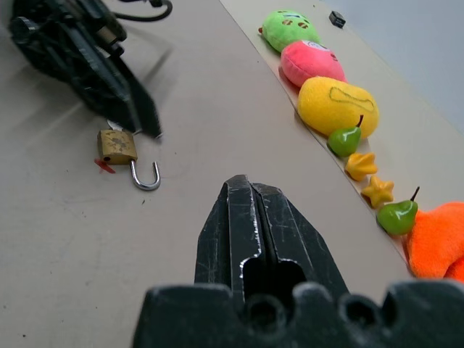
Could you tell me whether the small gold-coloured brass padlock at <117, 145> would fit into a gap 10 millimetres wide? No
distance camera the small gold-coloured brass padlock at <117, 145>
I need it in millimetres. 200
